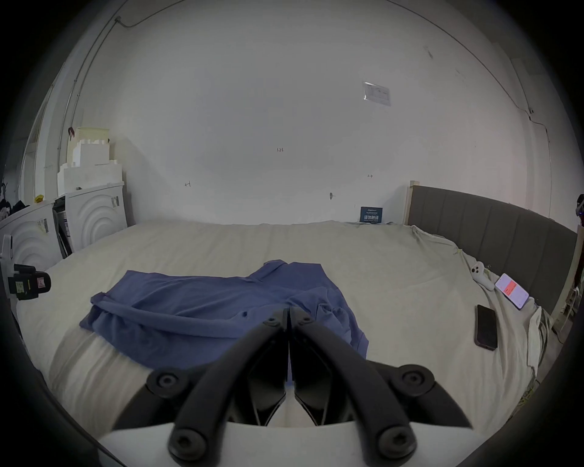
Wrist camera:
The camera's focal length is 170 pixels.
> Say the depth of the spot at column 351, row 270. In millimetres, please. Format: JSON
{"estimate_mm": 511}
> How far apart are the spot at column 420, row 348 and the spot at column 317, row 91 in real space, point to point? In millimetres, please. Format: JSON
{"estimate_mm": 1322}
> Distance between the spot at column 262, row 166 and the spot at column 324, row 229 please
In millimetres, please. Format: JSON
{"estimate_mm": 542}
